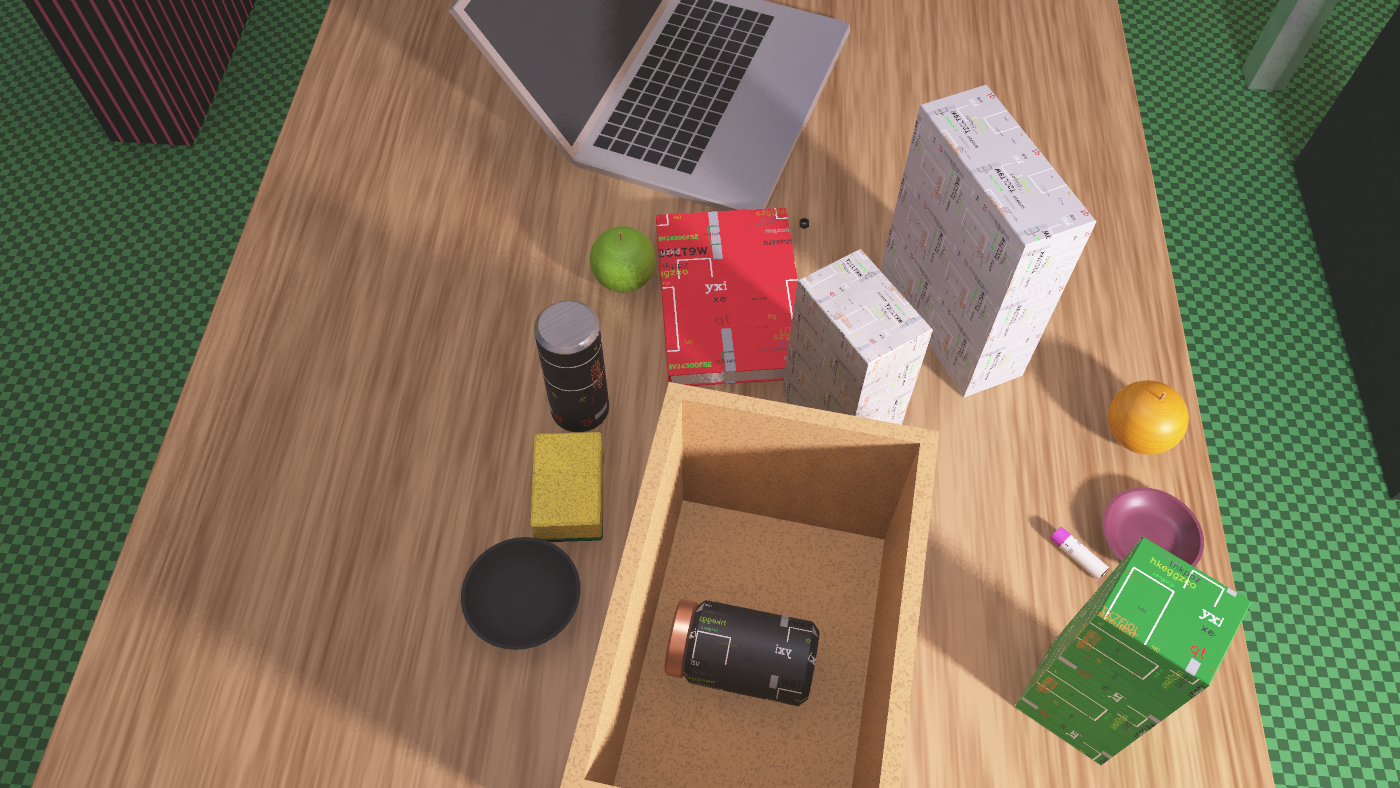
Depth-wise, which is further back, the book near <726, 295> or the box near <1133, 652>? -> book
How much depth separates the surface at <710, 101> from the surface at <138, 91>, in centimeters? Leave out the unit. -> 96.3
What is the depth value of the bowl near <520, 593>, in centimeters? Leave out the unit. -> 89.1
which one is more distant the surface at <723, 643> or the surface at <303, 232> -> surface at <303, 232>
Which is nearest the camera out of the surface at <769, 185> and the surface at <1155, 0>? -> surface at <769, 185>
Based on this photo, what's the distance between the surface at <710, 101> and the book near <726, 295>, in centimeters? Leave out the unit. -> 26.9
